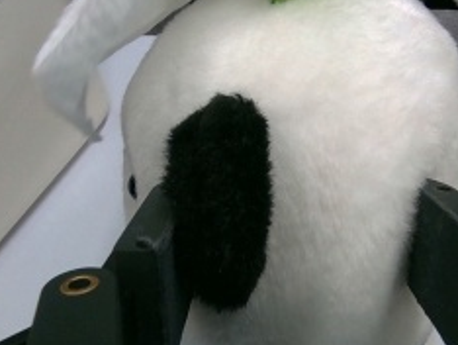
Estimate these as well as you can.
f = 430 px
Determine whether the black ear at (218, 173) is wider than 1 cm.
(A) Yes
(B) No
(A) Yes
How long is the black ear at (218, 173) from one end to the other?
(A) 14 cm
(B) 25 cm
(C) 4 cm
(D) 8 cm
(C) 4 cm
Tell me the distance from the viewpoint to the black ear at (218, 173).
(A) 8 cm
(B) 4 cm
(A) 8 cm
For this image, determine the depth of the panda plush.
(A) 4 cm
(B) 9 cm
(B) 9 cm
